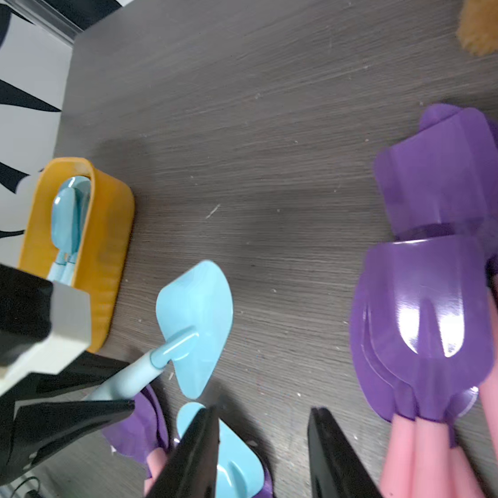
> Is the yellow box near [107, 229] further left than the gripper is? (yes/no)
Yes.
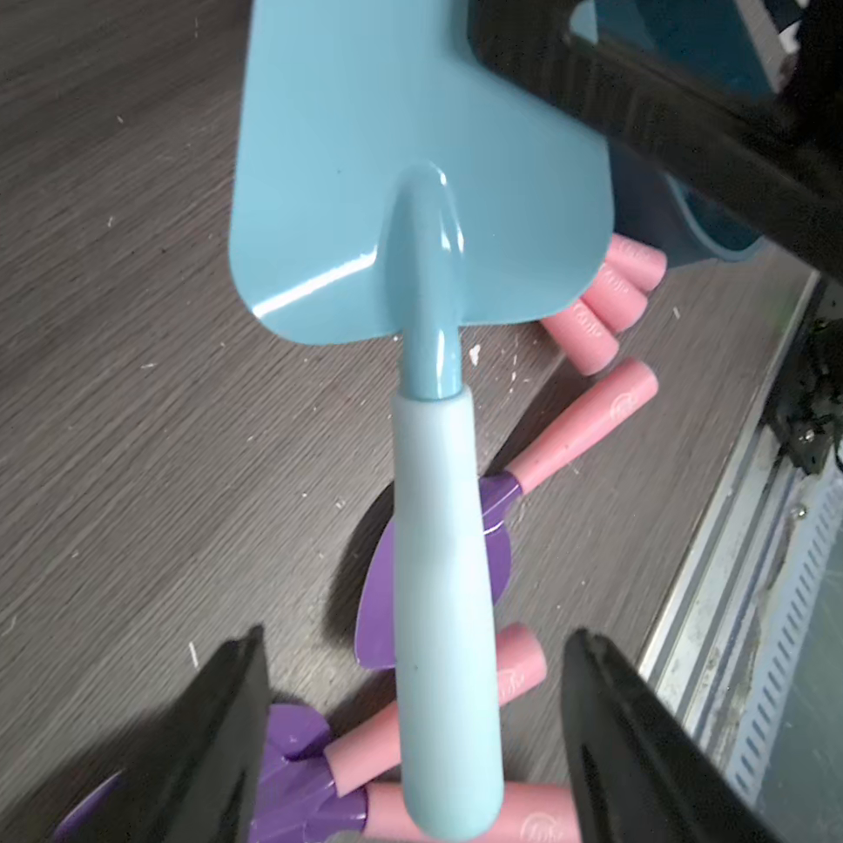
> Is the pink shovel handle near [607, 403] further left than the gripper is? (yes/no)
No.
